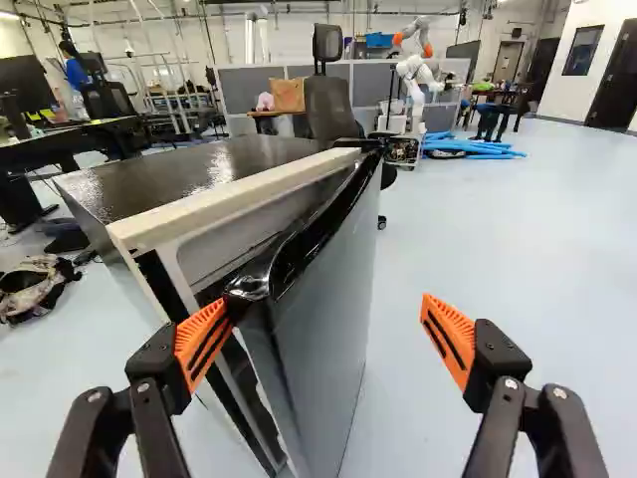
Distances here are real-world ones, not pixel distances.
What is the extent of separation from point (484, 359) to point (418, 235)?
173.2cm

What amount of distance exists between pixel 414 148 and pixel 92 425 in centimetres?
338.5

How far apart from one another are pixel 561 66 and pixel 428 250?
26.824 ft

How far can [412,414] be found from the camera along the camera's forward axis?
787 millimetres

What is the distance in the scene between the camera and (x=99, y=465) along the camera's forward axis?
0.273 feet

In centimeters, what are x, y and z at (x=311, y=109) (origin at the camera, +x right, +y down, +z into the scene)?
(-11.2, -89.7, 152.9)

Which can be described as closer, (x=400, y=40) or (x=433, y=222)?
(x=433, y=222)

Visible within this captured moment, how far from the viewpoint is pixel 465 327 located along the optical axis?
0.448 feet

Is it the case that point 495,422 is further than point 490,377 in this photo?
No

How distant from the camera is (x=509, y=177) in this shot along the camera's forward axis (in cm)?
268.5

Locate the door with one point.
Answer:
(322, 344)

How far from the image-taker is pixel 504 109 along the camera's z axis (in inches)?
142.02

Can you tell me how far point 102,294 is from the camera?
1.320 meters

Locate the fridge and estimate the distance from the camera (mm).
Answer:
(238, 201), 288 mm

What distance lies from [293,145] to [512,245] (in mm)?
1709

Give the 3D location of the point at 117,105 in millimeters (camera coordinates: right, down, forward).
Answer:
(-1995, -1355, 2198)

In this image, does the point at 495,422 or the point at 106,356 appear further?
the point at 106,356

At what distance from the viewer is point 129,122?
6.576 feet

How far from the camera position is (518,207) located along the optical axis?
2.057 m
